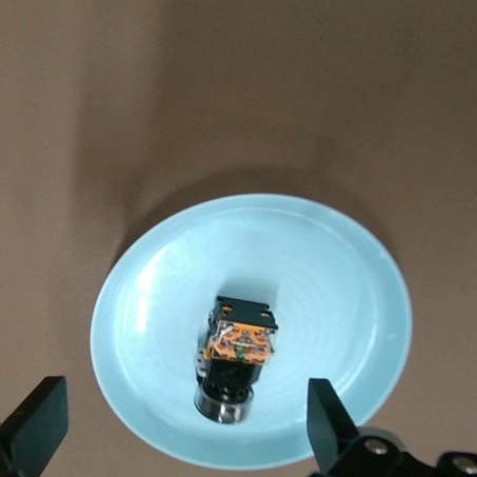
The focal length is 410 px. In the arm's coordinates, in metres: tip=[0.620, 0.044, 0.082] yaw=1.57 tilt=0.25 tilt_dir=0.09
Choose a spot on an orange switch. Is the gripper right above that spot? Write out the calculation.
Orange switch: at (238, 352)
Where the gripper would land: (192, 309)
Offset right in the image ≈ 0.025 m
Offset up in the image ≈ -0.014 m
Image right, in the arm's axes = (cos(yaw), sin(yaw)) = (cos(1.57), sin(1.57)) = (0.001, 1.000)
Image up, in the arm's axes = (-sin(yaw), cos(yaw)) = (-1.000, 0.001)
Move = offset right · image right + offset up · image up = 0.025 · (0.001, 1.000) + (-0.014) · (-1.000, 0.001) = (0.014, 0.025) m
New position = tip + move = (0.620, 0.044) + (0.014, 0.025) = (0.634, 0.069) m
Distance to move = √(0.014² + 0.025²) = 0.029 m
Lined up (within 0.02 m)? 0.029 ≥ 0.02, so no
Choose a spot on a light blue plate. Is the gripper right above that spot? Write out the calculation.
Light blue plate: at (326, 267)
Where the gripper would land: (192, 309)
Offset right in the image ≈ 0.077 m
Offset up in the image ≈ 0.024 m
Image right, in the arm's axes = (cos(yaw), sin(yaw)) = (cos(1.57), sin(1.57)) = (0.001, 1.000)
Image up, in the arm's axes = (-sin(yaw), cos(yaw)) = (-1.000, 0.001)
Move = offset right · image right + offset up · image up = 0.077 · (0.001, 1.000) + 0.024 · (-1.000, 0.001) = (-0.024, 0.077) m
New position = tip + move = (0.620, 0.044) + (-0.024, 0.077) = (0.596, 0.121) m
Distance to move = √((-0.024)² + 0.077²) = 0.081 m
Lined up (within 0.02 m)? 0.081 ≥ 0.02, so no
